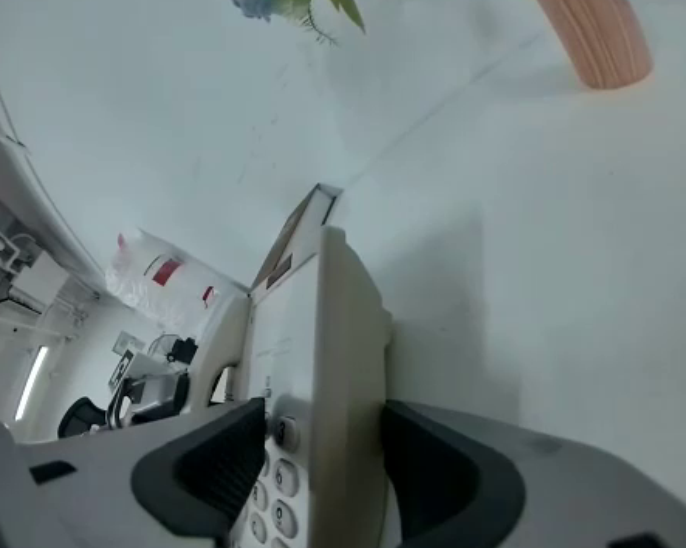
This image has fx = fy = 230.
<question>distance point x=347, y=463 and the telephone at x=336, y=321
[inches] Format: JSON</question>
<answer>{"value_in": 2.4}</answer>
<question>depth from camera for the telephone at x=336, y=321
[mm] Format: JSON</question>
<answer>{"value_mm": 102}</answer>
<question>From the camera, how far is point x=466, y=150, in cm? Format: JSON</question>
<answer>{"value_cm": 18.8}</answer>
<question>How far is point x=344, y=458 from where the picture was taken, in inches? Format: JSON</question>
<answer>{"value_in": 3.1}</answer>
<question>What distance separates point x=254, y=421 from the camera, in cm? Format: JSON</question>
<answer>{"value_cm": 8.7}</answer>
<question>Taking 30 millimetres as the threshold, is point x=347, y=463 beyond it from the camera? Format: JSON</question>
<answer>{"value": true}</answer>
